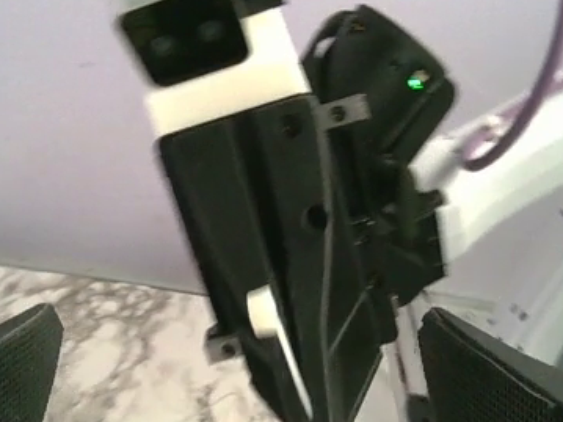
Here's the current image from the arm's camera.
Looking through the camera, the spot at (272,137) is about 20.7 centimeters away.
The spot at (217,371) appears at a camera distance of 68.3 centimeters.
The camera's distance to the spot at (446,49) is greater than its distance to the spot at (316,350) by 53.9 centimeters.
